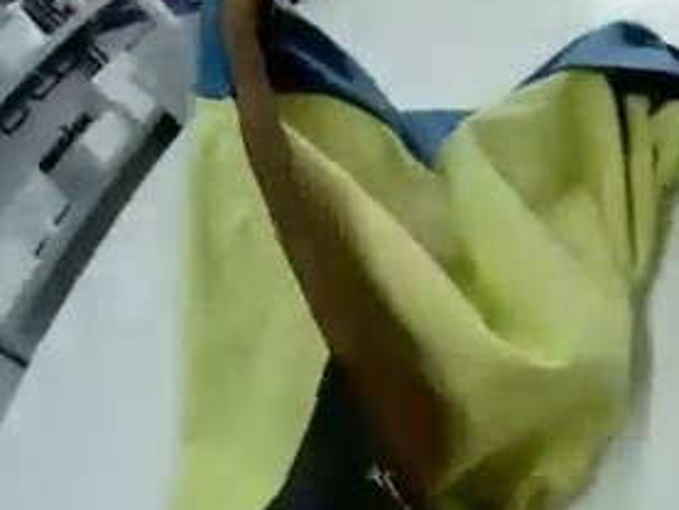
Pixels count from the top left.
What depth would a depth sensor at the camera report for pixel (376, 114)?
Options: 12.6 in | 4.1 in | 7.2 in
7.2 in
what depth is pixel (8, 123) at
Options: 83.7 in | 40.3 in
83.7 in
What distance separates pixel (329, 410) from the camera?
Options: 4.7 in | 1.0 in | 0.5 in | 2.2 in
4.7 in
